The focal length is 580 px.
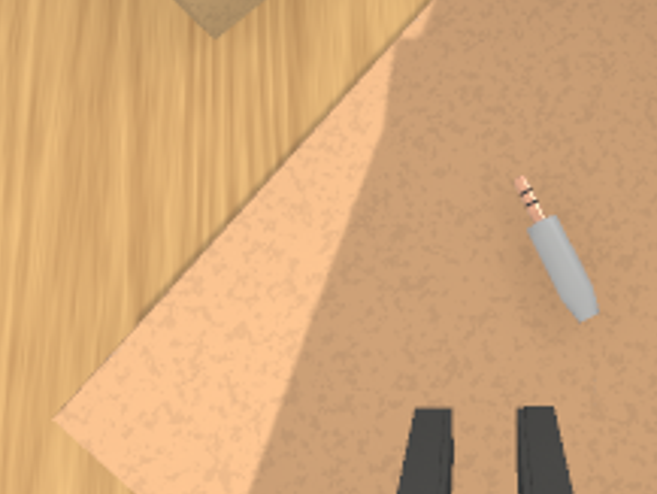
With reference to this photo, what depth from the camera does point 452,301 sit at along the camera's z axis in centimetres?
14.9

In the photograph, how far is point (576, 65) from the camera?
0.154m

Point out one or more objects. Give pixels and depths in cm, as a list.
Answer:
- plug [558,256]: 13.5 cm
- box [446,292]: 15.0 cm

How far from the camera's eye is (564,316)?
0.140 m

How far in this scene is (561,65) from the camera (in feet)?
0.508

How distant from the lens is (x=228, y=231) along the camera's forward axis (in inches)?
6.64

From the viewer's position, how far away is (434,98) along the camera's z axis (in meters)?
0.162

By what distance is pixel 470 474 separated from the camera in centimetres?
13.8
